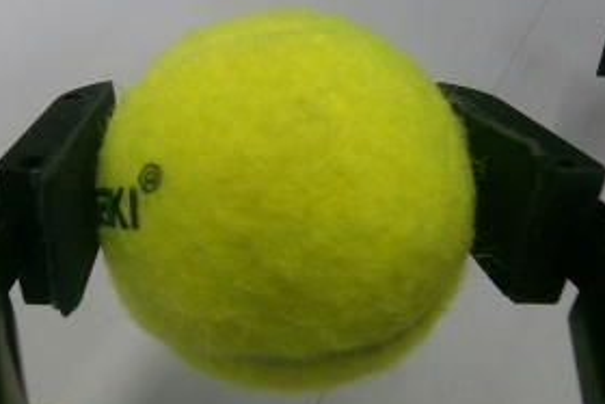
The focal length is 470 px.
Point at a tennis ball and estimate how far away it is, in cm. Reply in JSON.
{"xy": [284, 193], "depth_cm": 7.0}
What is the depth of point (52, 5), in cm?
23.9
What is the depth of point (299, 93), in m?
0.072
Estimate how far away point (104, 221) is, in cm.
8.7
